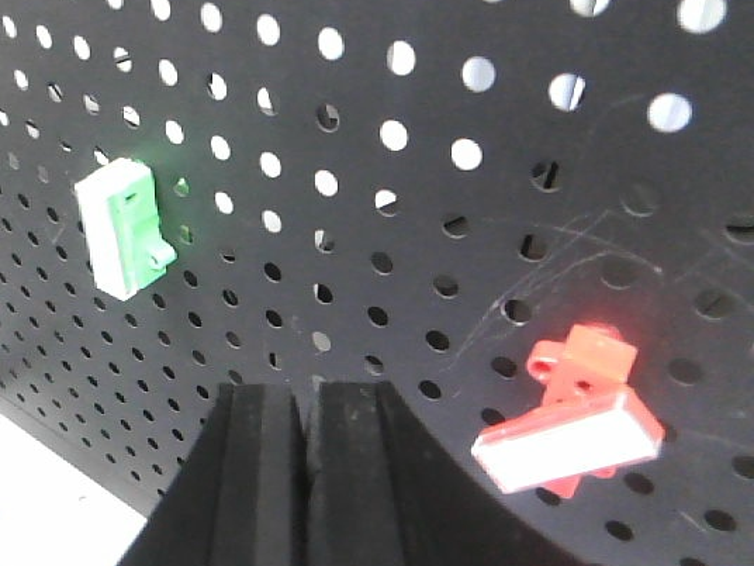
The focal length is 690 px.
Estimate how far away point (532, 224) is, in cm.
14.7
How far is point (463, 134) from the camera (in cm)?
14.5
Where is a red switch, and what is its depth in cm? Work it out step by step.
Pixel: (592, 427)
Endpoints: (475, 456), (628, 385)
Span in pixels = sqrt((628 - 475)^2 + (456 - 385)^2) = 169 px
True span: about 3.6 cm
Distance = focal length * true span / span in pixels = 690 * 3.6 / 169 = 14.7 cm
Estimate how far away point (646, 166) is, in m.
0.130
